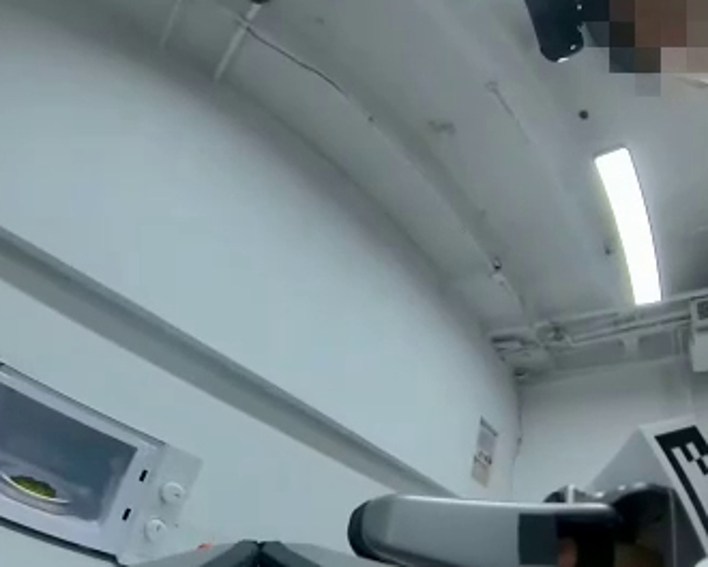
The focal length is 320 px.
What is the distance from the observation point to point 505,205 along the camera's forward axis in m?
2.590

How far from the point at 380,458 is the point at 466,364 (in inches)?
50.76

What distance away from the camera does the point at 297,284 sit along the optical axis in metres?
1.751

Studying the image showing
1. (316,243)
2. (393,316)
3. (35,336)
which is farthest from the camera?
(393,316)

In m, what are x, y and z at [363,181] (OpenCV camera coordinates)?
(0.084, -0.740, 2.500)

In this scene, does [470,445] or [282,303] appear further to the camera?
[470,445]

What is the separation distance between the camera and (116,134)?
133.3 centimetres

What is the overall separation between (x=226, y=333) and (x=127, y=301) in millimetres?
456

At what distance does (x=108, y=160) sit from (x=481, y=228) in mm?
2497

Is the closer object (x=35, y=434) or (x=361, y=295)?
(x=35, y=434)

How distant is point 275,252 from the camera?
5.664 ft

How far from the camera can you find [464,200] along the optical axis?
2608mm

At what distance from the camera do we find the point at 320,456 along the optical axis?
1.632 metres

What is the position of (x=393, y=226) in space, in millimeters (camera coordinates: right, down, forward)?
(305, -436, 2665)

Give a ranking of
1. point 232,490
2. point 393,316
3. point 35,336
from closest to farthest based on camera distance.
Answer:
point 35,336 < point 232,490 < point 393,316

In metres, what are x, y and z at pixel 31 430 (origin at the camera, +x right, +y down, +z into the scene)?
(-0.707, 0.285, 0.430)

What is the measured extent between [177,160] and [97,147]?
393 mm

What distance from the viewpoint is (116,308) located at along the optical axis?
116.2 centimetres

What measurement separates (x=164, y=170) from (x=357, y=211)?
130.8 cm

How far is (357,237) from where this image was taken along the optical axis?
2.270 meters

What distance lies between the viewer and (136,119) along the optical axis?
143.8 cm

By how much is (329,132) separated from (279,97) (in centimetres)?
38.9
